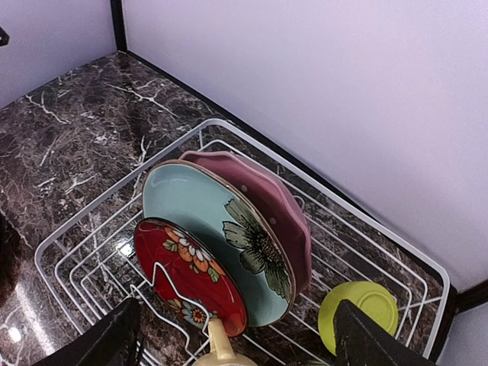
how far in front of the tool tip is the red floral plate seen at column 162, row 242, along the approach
14.7 centimetres
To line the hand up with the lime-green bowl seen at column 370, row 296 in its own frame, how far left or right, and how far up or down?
right 16.1 centimetres; down 15.2 centimetres
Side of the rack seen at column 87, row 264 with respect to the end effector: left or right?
left
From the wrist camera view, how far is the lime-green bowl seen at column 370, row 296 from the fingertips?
25.3 centimetres
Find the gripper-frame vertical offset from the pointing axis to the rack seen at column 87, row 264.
down 16.1 centimetres
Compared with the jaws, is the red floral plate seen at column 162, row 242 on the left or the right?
left
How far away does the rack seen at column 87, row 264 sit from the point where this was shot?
32.8 centimetres
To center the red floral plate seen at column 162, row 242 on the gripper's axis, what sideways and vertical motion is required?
left 7.9 centimetres; down 8.0 centimetres
